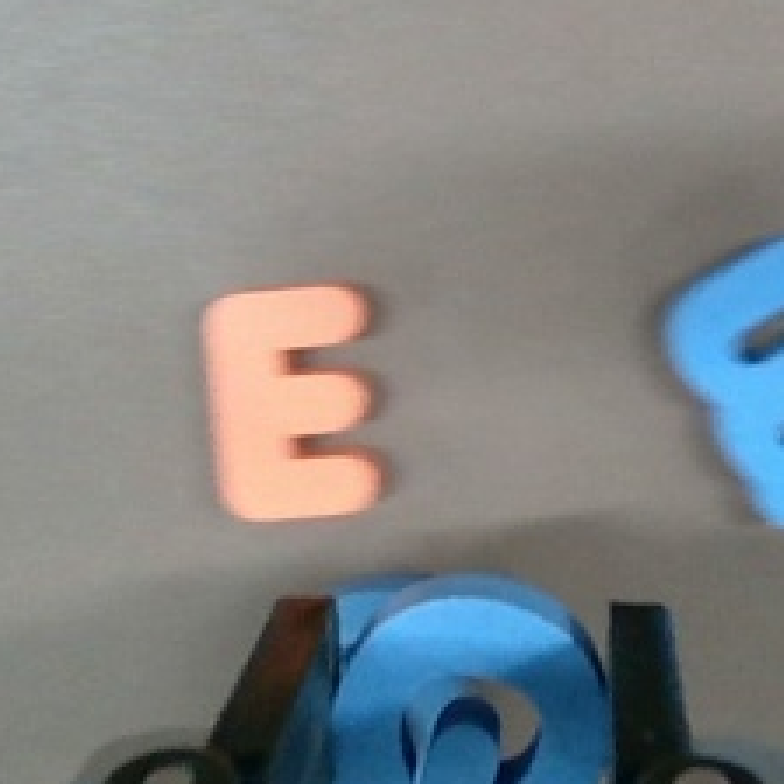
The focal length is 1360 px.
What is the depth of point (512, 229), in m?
0.194
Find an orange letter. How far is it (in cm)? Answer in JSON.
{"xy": [267, 404], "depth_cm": 18.6}
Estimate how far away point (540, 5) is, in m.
0.192
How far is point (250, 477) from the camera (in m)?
0.186
